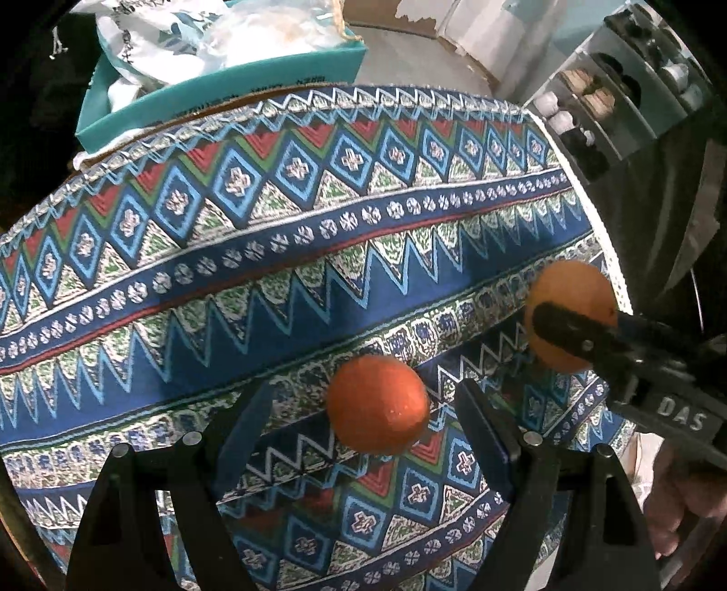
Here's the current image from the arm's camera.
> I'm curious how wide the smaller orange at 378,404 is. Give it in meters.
0.047 m
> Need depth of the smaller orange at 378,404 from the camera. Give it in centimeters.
11.1 cm
